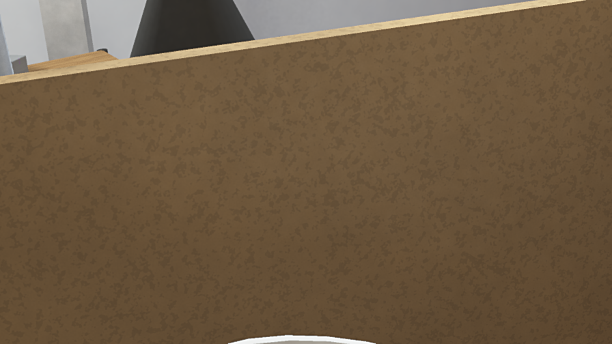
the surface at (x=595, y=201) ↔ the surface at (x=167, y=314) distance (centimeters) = 20.3
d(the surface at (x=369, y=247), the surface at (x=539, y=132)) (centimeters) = 9.2
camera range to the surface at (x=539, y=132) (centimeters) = 45.1
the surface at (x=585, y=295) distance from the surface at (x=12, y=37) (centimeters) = 236.7
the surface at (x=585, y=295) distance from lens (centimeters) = 49.1
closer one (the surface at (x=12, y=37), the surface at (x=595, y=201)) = surface at (x=595, y=201)
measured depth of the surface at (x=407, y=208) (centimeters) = 44.6
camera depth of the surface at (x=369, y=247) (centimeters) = 44.7
